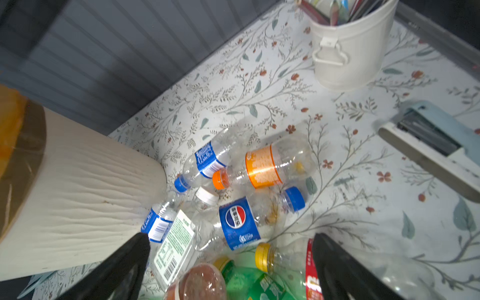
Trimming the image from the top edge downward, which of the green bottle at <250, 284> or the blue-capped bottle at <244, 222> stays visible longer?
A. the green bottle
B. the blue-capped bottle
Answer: A. the green bottle
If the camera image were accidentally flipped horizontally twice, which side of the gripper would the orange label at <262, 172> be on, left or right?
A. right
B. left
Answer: A. right
